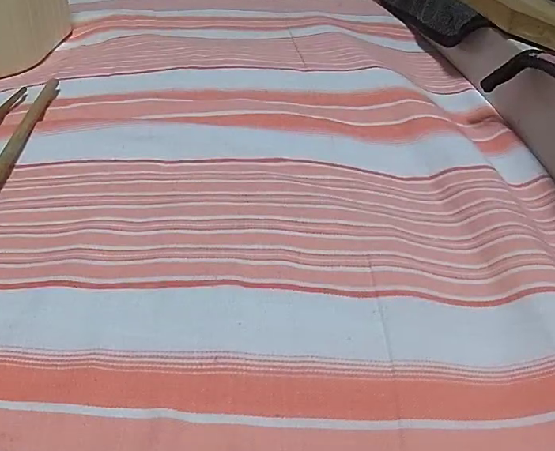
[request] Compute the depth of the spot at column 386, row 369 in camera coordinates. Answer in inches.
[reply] Looks like 5.2 in.
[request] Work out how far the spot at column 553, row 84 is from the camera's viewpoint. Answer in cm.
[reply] 20.8 cm.
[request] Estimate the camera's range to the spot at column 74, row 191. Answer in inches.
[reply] 7.5 in.
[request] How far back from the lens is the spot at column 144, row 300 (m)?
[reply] The spot at column 144, row 300 sits about 0.144 m away.
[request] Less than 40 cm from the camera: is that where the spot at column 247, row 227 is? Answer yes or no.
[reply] yes
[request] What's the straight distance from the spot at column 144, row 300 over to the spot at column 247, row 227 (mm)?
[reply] Roughly 49 mm.
